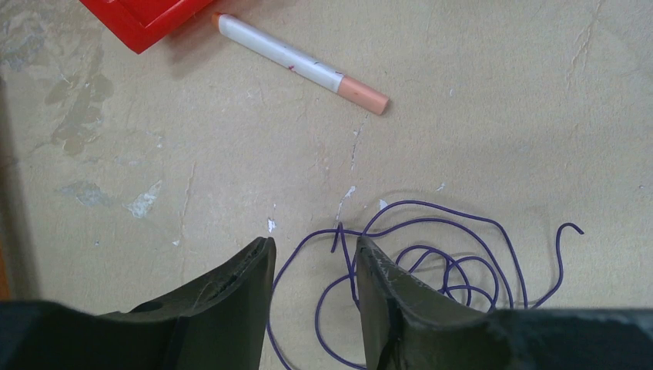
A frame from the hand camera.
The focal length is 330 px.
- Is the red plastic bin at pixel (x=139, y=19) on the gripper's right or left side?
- left
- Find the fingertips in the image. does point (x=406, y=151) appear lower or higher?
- higher
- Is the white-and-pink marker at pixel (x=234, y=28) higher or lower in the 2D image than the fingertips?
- higher
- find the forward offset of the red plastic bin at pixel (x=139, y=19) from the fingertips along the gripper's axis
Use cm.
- approx. 11.0 cm
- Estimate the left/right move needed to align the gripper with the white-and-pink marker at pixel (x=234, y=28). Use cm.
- left 5.2 cm
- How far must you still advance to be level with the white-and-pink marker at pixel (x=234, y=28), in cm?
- approx. 13.0 cm
